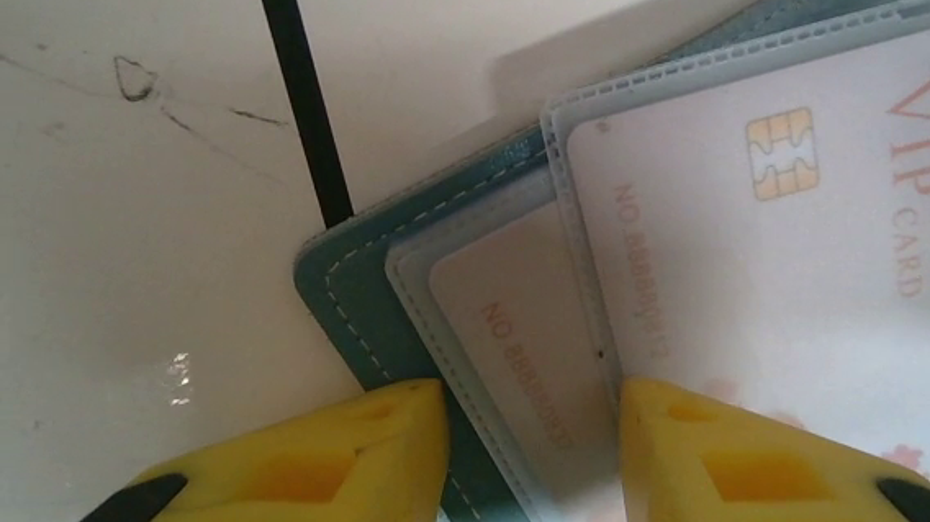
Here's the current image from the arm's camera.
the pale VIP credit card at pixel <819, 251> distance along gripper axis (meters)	0.006
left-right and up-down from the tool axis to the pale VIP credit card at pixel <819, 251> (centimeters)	4.0 to the right and 2.3 up
